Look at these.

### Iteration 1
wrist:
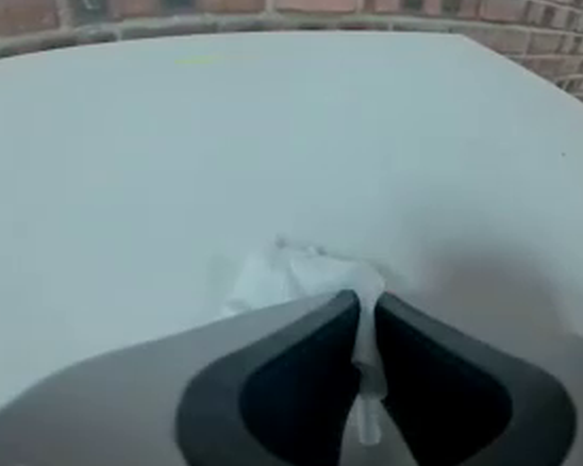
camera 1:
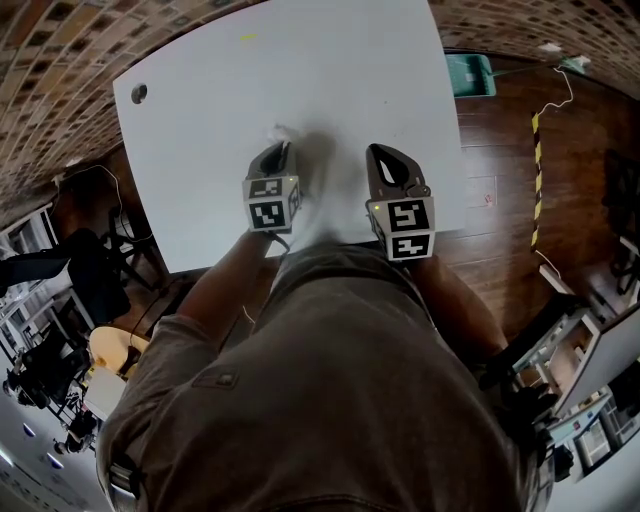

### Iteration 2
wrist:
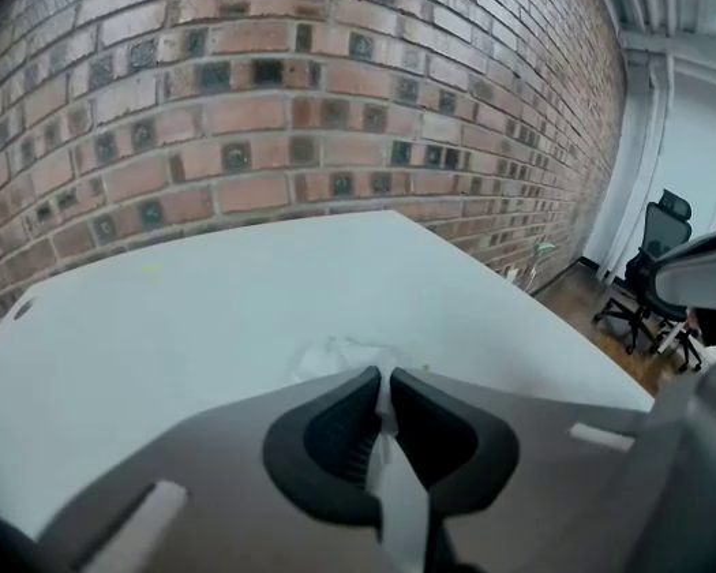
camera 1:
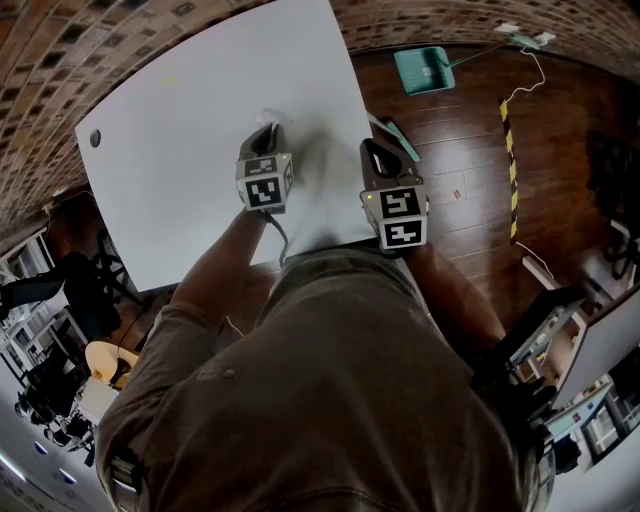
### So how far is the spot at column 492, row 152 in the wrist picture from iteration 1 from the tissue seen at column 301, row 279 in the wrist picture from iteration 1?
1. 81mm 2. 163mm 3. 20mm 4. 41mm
2. 163mm

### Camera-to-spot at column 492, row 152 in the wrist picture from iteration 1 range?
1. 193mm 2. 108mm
1. 193mm

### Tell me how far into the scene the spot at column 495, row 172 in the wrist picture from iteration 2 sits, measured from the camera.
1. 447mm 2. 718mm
1. 447mm

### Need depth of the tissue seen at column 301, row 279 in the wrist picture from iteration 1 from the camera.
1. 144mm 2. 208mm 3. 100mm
1. 144mm

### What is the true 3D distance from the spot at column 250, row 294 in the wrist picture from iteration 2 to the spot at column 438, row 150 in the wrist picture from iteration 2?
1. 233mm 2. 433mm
2. 433mm

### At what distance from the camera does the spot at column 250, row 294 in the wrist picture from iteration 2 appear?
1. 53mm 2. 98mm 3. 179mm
3. 179mm

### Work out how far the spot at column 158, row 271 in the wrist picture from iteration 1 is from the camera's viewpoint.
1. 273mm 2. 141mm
2. 141mm

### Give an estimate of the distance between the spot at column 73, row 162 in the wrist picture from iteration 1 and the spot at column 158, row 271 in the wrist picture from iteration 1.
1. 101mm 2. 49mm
1. 101mm

